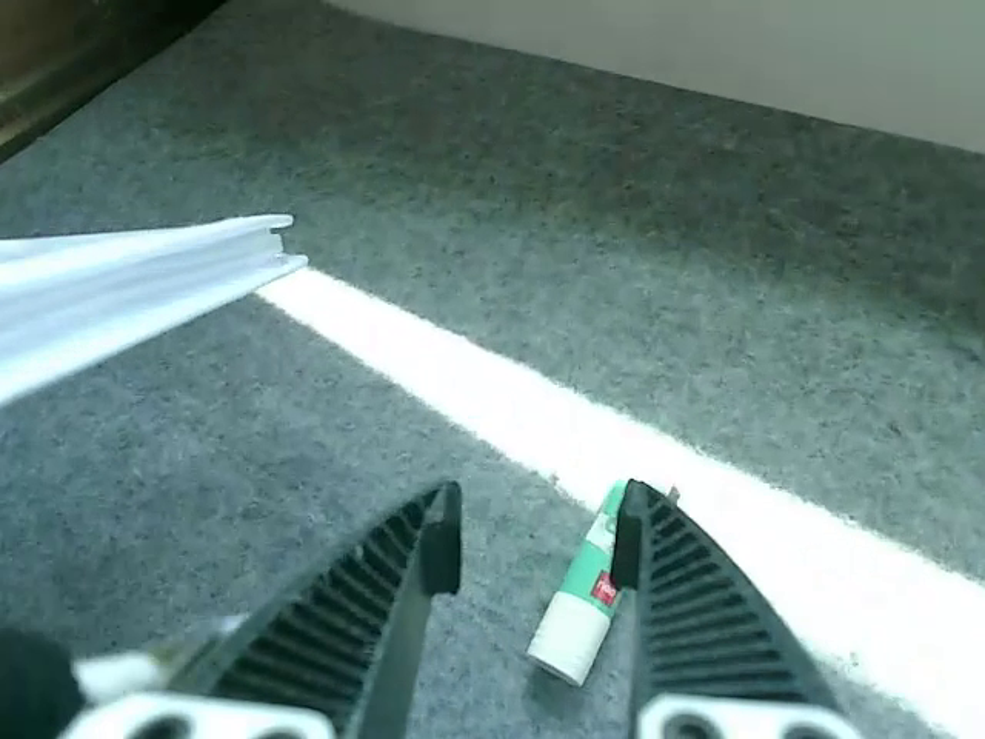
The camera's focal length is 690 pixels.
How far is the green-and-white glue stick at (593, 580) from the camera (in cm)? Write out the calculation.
True size ≈ 1.7 cm
Opposite edges: (567, 568), (618, 591)
Size in pixels = √((618 − 567)² + (591 − 568)²) = 56 px
Distance = focal length × true size ÷ size in pixels = 690 × 1.7 ÷ 56 = 20.9 cm
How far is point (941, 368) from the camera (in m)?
0.259
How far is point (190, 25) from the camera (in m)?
0.543
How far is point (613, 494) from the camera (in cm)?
25.2
